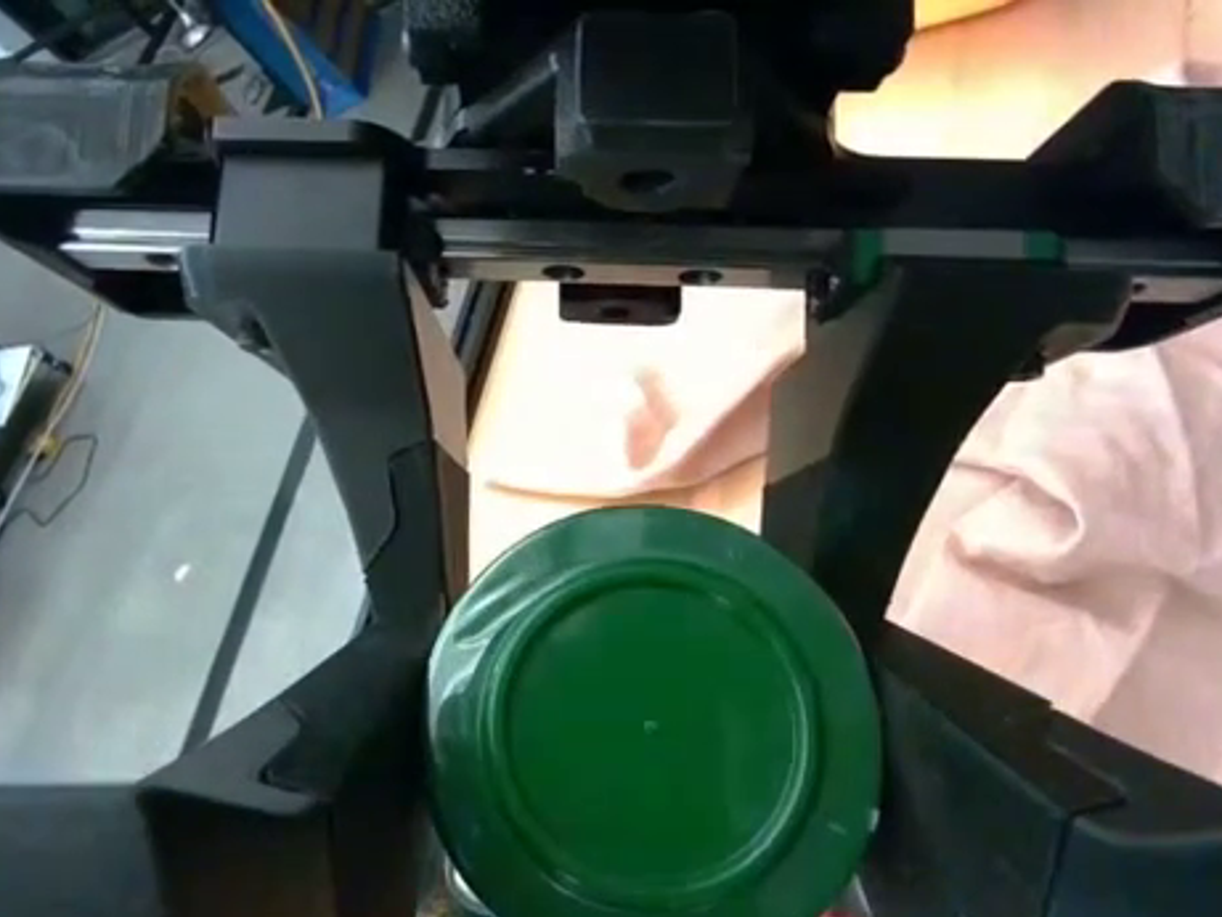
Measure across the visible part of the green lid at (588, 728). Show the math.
Actual size: about 4.1 cm
Edges: (430, 728), (876, 728)
Size in the image = 876 - 430 = 446 px
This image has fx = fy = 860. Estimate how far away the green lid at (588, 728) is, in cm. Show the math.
Depth = focal length * actual size / size in the image = 860 * 4.1 / 446 = 7.9 cm
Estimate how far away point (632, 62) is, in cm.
8.9
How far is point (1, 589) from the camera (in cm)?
264.7
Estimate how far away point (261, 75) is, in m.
3.447
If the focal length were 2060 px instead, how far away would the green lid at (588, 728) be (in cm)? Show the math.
Depth = focal length * actual size / size in the image = 2060 * 4.1 / 446 = 18.9 cm
